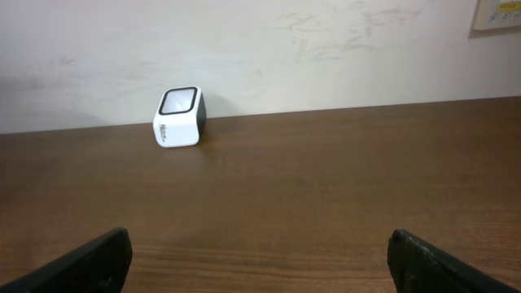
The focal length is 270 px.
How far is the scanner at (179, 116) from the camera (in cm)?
55.6
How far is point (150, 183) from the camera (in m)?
0.440
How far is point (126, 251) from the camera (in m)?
0.093
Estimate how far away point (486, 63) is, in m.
0.536
